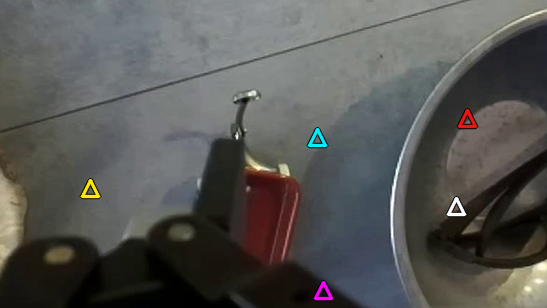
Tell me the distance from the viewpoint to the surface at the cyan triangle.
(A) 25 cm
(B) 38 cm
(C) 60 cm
B
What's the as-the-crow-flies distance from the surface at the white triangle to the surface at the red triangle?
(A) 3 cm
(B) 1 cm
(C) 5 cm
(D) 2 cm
C
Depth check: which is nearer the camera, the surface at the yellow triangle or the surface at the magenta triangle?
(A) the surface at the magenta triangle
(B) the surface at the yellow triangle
A
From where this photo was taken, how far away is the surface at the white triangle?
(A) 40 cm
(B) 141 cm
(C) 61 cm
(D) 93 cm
A
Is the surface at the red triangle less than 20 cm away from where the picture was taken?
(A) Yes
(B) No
B
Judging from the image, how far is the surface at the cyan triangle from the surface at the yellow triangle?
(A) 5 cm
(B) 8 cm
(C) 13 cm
C
